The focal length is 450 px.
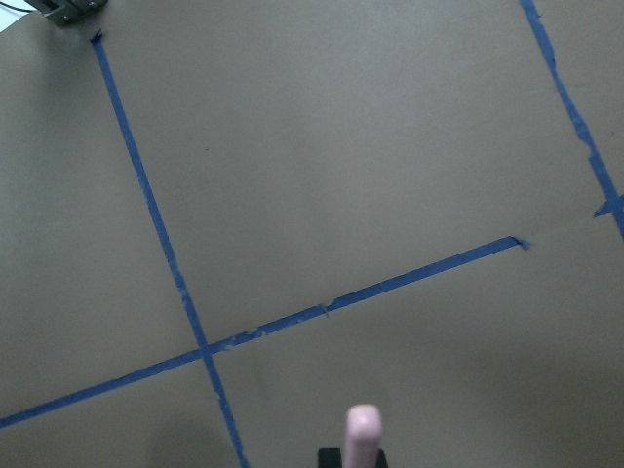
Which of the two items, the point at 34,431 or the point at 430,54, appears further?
the point at 34,431

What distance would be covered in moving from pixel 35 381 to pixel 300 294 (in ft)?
0.98

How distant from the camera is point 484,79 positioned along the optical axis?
401mm

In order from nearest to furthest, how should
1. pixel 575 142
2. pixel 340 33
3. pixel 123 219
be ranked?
pixel 575 142 < pixel 340 33 < pixel 123 219

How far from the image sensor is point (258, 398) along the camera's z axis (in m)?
0.43

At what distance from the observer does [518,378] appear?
388mm

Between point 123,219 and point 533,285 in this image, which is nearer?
point 533,285

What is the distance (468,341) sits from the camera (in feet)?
1.30

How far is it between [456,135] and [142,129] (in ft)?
1.01

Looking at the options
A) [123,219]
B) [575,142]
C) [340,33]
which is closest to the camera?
[575,142]

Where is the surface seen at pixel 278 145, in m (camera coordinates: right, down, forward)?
(-0.033, -0.083, 0.433)

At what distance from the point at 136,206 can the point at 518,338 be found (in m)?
0.38

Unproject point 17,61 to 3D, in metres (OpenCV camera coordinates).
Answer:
(-0.322, -0.185, 0.487)

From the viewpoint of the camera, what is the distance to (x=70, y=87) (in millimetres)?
474

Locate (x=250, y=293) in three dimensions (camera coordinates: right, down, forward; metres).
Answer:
(-0.061, 0.059, 0.433)

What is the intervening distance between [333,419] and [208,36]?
0.39 m

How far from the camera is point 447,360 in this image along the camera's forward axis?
40.0 centimetres

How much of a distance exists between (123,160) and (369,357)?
31.3 cm

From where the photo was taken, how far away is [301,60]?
0.43m

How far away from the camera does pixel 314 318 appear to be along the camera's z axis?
16.60 inches

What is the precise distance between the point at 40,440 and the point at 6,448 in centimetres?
4.3

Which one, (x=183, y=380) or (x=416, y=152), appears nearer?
(x=416, y=152)

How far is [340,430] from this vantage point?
16.31 inches
